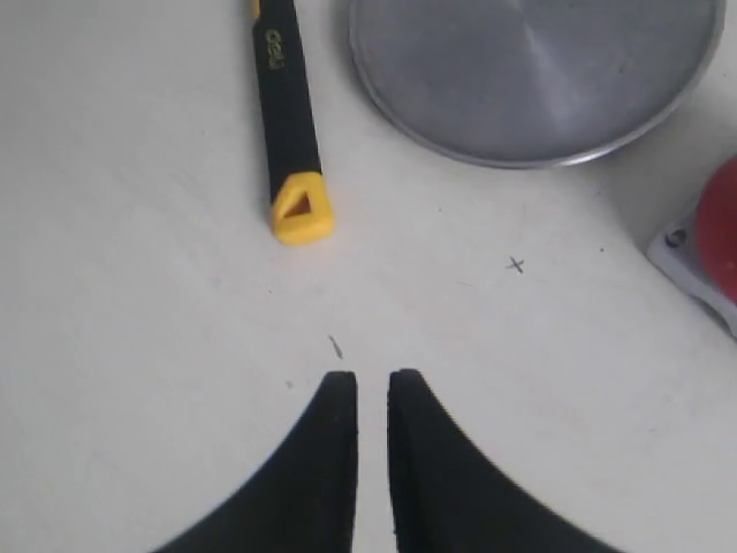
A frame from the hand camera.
Q: what is distance of the spot at column 433, row 75 to the camera
A: About 33 cm from the camera.
Q: Which is nearest the camera out of the spot at column 407, row 285 and the spot at column 27, row 47?
A: It looks like the spot at column 407, row 285 is nearer.
Q: i need the depth for the spot at column 671, row 159
A: The camera is 30 cm from the spot at column 671, row 159.
Q: Along the viewing direction, how far away is the spot at column 523, row 86?
A: Somewhere near 32 cm.
Q: Give the depth of the spot at column 51, row 234 relative to the camera.
A: I'd say 36 cm.
Q: Let me check the distance from the spot at column 407, row 285 to the spot at column 51, row 234.
A: Estimated: 23 cm.
Q: What's the camera depth reading for the spot at column 549, row 99?
A: Approximately 32 cm.
